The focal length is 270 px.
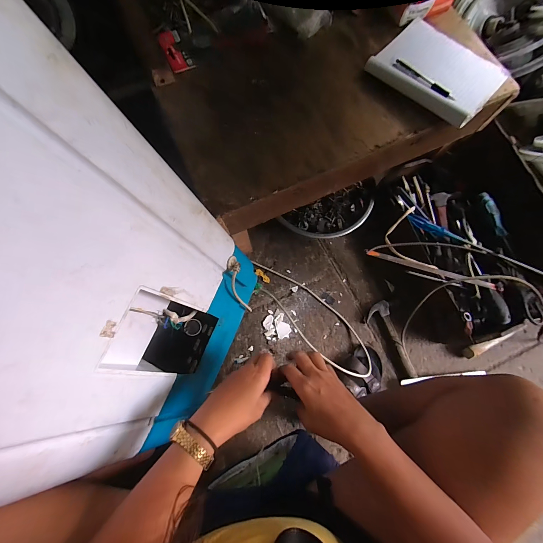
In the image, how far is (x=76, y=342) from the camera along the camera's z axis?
0.899 ft

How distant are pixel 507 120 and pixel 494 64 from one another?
0.715 feet

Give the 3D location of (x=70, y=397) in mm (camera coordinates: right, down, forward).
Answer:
(-209, 131, 283)

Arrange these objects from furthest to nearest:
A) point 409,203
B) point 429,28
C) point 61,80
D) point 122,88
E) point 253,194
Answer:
point 122,88, point 409,203, point 429,28, point 253,194, point 61,80

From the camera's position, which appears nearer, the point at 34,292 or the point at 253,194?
the point at 34,292

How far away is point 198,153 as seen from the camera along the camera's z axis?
1.637ft

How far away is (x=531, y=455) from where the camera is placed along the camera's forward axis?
0.297m

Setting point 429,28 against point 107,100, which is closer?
point 107,100

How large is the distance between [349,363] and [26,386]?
643mm

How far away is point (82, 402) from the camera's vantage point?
0.973ft

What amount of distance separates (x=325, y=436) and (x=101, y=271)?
0.332m

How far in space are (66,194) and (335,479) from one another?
504mm

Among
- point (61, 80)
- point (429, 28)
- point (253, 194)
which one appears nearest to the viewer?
point (61, 80)

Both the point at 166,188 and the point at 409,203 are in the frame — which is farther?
the point at 409,203

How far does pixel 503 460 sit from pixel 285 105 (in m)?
0.623

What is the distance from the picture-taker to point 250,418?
0.364 metres

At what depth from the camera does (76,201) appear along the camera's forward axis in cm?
24.2

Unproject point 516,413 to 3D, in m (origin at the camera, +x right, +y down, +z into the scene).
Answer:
(0.282, 0.163, 0.313)

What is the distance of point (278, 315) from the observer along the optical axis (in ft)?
2.461

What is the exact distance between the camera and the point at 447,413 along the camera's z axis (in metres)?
0.364

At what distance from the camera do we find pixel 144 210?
306 mm

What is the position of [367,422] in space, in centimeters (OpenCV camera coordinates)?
(11.9, 18.7, 33.7)

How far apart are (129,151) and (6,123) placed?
94 mm
